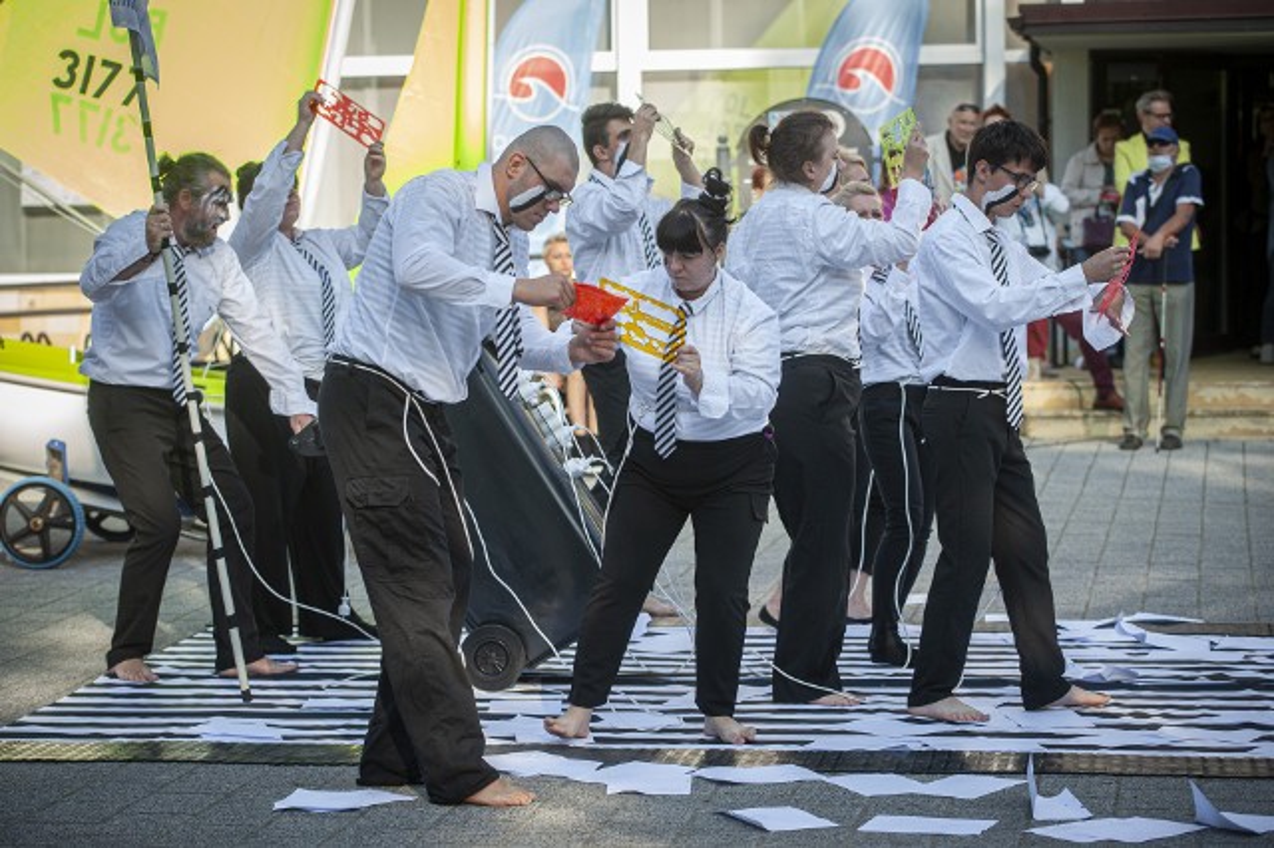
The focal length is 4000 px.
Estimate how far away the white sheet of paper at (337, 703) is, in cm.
1434.2
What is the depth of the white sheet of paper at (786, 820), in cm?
1116.9
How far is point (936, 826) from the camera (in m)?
11.000
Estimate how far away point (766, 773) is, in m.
12.125
